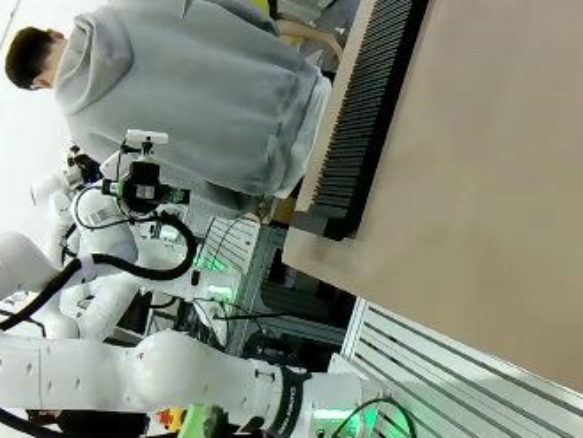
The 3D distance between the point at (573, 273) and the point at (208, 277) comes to 1.84 meters.
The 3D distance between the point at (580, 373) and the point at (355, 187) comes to 0.52 meters.
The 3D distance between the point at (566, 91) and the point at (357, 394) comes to 0.67 meters.
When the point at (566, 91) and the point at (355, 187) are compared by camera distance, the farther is the point at (355, 187).
